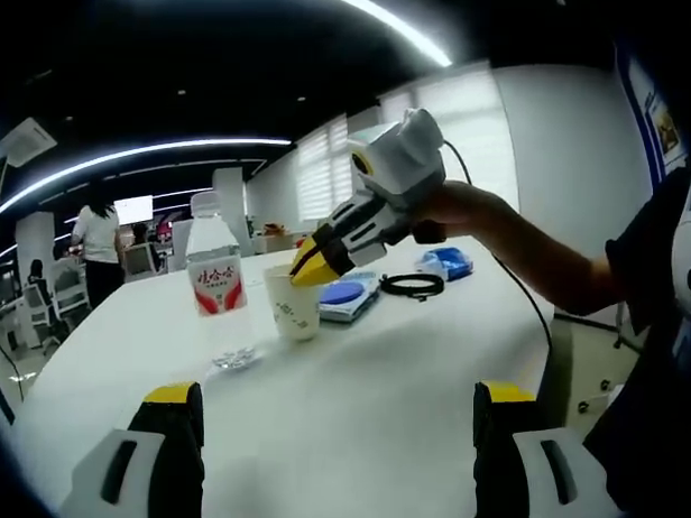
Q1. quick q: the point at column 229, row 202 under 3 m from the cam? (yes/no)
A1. no

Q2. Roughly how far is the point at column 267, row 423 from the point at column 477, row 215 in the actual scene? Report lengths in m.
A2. 0.259

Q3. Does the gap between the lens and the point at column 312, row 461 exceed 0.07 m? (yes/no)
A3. yes

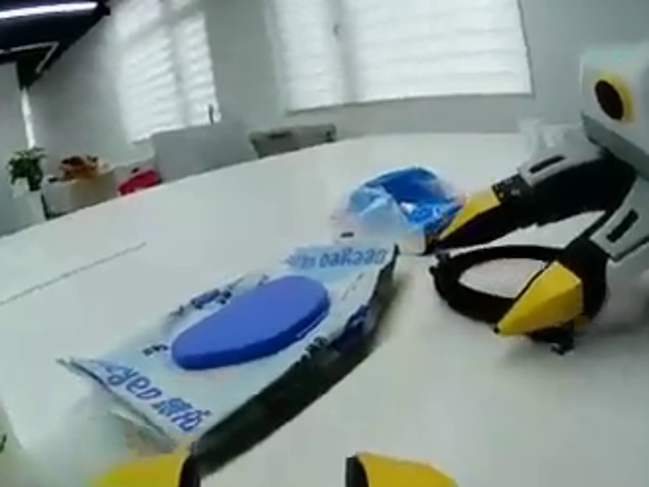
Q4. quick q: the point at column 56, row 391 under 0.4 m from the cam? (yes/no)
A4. yes

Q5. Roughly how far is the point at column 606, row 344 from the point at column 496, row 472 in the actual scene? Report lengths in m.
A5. 0.115

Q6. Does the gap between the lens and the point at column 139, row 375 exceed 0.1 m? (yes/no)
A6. yes

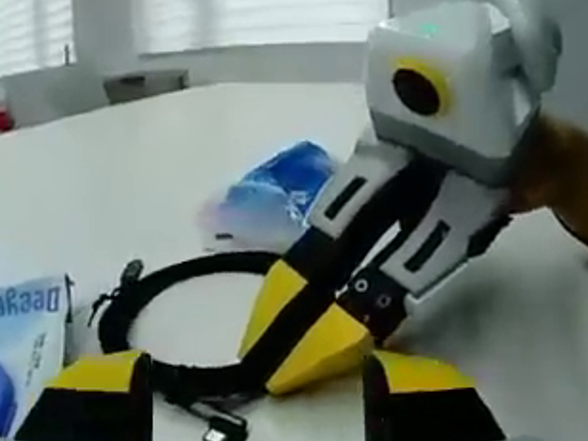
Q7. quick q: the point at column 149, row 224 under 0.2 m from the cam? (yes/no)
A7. no

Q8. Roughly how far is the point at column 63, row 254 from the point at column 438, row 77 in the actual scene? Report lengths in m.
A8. 0.289

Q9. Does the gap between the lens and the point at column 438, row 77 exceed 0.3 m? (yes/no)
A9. no

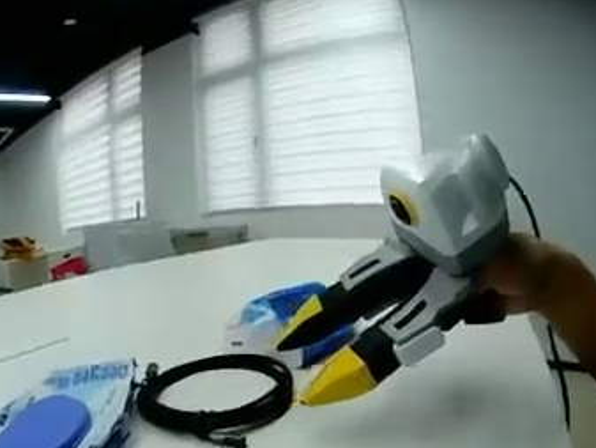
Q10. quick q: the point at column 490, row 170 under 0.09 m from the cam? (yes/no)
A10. no

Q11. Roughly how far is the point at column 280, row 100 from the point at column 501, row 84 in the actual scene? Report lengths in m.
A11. 1.511

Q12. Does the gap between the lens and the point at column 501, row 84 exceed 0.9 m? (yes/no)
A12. yes

